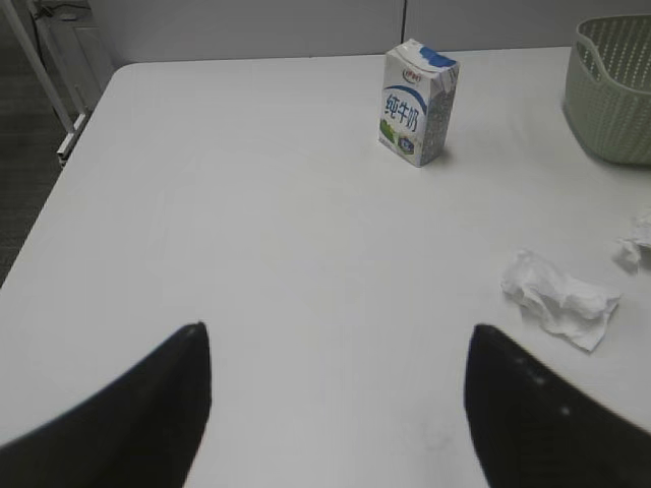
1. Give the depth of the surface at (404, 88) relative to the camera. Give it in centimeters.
I'd estimate 49.1 centimeters.
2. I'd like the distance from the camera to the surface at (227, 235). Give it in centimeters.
Close to 47.2 centimeters.
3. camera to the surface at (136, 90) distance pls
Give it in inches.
25.5 inches.
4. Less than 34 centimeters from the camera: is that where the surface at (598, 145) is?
nope
